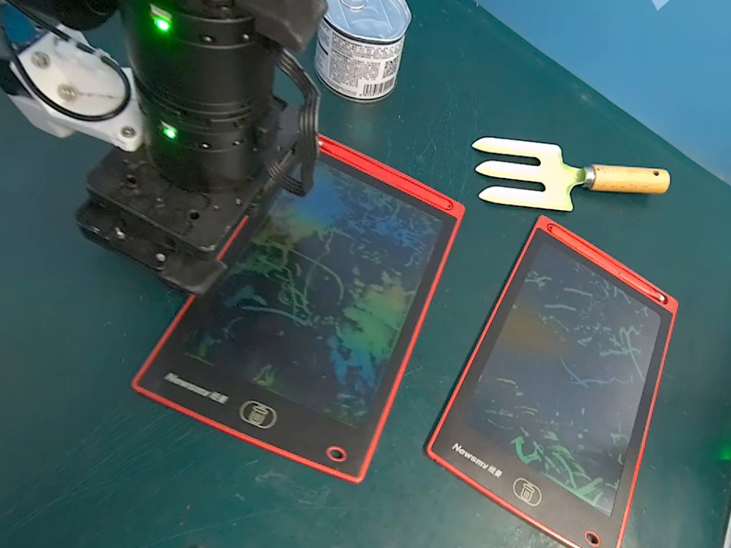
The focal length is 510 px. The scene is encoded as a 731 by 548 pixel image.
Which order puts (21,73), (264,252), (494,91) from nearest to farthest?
(21,73) → (264,252) → (494,91)

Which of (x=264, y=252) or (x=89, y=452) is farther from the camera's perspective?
(x=264, y=252)

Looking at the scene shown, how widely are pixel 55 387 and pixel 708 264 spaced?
504 mm

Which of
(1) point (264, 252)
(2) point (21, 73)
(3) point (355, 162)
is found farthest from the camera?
(3) point (355, 162)

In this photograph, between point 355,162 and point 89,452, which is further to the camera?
point 355,162

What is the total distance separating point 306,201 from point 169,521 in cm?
20.6

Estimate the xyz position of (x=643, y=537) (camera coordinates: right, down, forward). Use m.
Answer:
(0.189, 0.167, 0.317)

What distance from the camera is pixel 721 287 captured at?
1.372 feet

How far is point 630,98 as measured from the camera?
52.7 cm

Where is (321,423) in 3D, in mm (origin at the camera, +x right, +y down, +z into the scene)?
(-23, 86, 327)

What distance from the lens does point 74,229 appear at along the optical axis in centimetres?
36.3

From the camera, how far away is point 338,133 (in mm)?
429

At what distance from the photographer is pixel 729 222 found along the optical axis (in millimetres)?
456

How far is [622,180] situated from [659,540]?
0.918 ft

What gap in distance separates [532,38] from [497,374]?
0.381 metres

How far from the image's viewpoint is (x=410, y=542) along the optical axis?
0.303 metres

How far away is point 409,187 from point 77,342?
0.236 meters

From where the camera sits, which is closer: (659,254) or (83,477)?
(83,477)

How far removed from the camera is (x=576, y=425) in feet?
1.130

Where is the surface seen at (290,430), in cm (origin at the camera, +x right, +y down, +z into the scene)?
(-4.1, 8.8, 32.3)

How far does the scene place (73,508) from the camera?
11.65 inches

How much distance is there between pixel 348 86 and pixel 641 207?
289 millimetres

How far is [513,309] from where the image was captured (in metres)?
0.377
